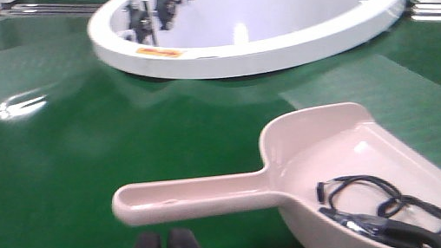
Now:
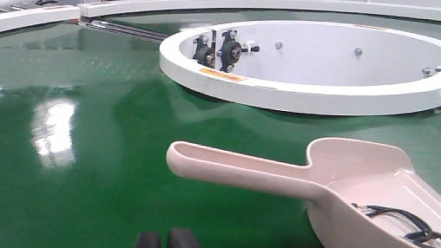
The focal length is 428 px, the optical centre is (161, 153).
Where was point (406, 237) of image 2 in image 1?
[378, 211]
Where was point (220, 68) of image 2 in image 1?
[161, 28]
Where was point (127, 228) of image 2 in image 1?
out of view
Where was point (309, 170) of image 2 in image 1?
[266, 172]
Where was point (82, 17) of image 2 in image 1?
[2, 4]
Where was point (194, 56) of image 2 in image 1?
[129, 26]
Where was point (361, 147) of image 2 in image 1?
[315, 114]
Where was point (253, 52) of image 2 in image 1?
[189, 1]
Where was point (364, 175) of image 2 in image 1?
[324, 139]
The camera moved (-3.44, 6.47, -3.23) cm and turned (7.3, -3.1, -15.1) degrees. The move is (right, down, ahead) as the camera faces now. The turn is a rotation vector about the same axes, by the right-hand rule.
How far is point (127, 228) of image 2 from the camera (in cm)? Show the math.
Same point in image 1: out of view, so can't triangulate
Depth ~ 38.4 cm
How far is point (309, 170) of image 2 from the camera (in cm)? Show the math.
Same point in image 1: (266, 172)
Lens distortion: small
With the camera's turn undone = (266, 172) rotated by (-7.3, 3.1, 15.1) degrees = (277, 258)
Disparity in y = 258 - 170 = 88 px
Pixels from centre = 258 - 153 = 105 px
Depth = (focal length * move down - pixels from centre * move ahead) / disparity = (428 * 6.47 - 105 * (-3.23)) / 88 = (2769.16 - (-339.15)) / 88 = 3108.31 / 88 = 35.3 cm
